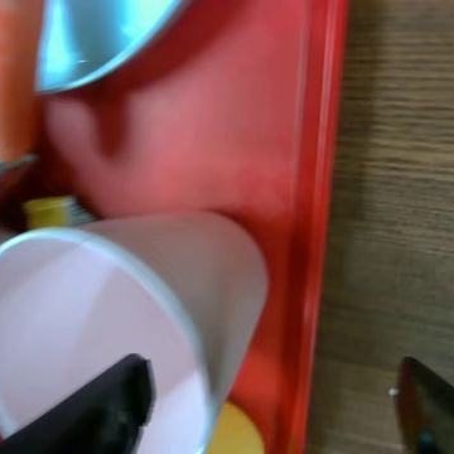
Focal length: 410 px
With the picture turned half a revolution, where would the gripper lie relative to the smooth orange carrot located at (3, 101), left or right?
left
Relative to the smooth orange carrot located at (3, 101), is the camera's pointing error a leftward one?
no
